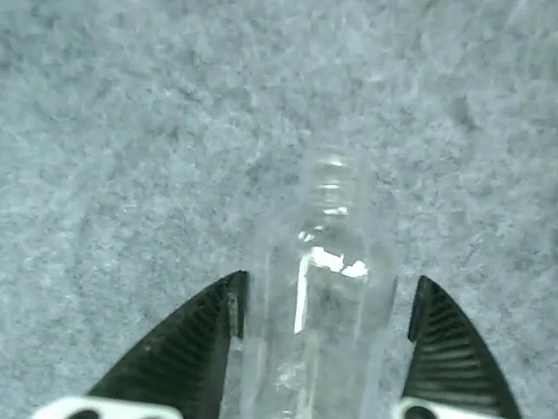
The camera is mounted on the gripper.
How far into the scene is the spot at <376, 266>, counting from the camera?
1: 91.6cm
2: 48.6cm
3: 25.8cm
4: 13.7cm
4
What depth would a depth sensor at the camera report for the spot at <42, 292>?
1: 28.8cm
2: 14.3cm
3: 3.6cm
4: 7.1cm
2
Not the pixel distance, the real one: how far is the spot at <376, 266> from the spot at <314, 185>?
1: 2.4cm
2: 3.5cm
2
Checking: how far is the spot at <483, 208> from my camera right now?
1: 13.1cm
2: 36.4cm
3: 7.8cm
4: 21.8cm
1
